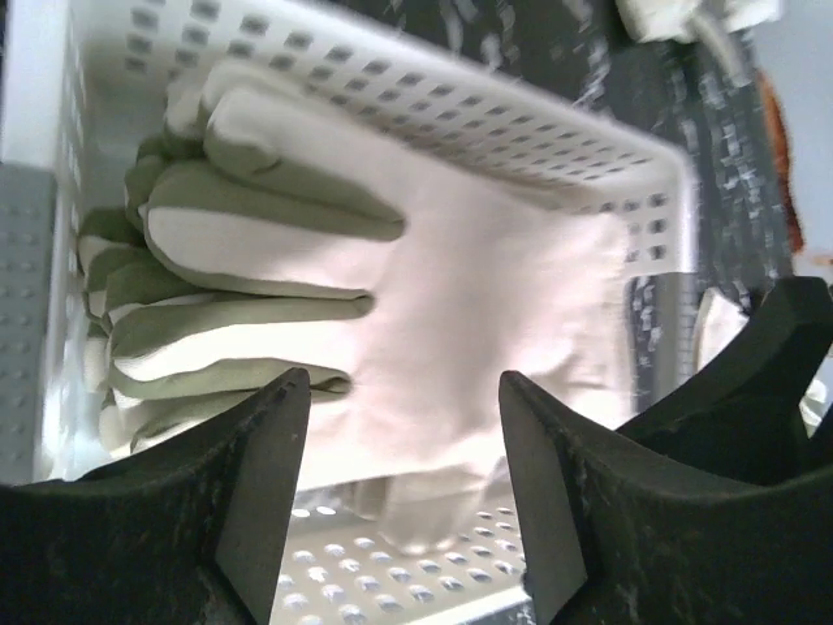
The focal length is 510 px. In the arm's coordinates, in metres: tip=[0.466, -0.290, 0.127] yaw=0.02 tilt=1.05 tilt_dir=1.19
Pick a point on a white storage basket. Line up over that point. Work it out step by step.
White storage basket: pixel (91, 64)
Spot straight below the gripper: (316, 371)
Error right in the image ≈ -0.080 m
Error up in the image ≈ 0.109 m
Image right, in the arm's axes = (cos(yaw), sin(yaw)) = (cos(0.02), sin(0.02)) = (1.000, 0.020)
Image up, in the arm's axes = (-sin(yaw), cos(yaw)) = (-0.020, 1.000)
Move = error right × image right + error up × image up = -0.080 × (1.000, 0.020) + 0.109 × (-0.020, 1.000) = (-0.082, 0.107) m
Target = tip + move = (0.466, -0.290) + (-0.082, 0.107) = (0.384, -0.183) m
Length of the move = √((-0.082)² + 0.107²) = 0.135 m
Lined up before the move (within 0.02 m)? 0.135 ≥ 0.02, so no
